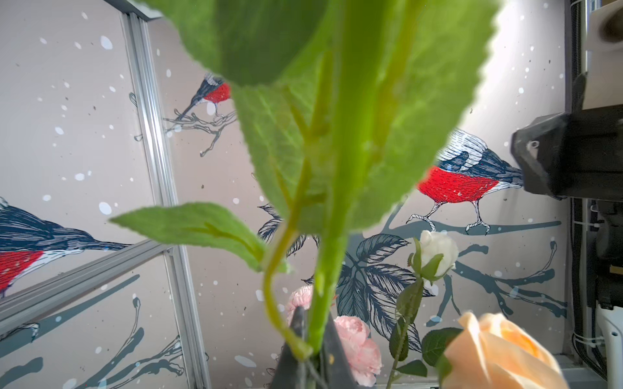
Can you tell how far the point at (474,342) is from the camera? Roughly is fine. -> That's 125 millimetres.
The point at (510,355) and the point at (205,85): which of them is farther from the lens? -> The point at (205,85) sits farther back.
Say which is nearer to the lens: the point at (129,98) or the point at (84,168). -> The point at (84,168), it seems.
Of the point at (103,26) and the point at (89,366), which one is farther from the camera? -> The point at (103,26) sits farther back.
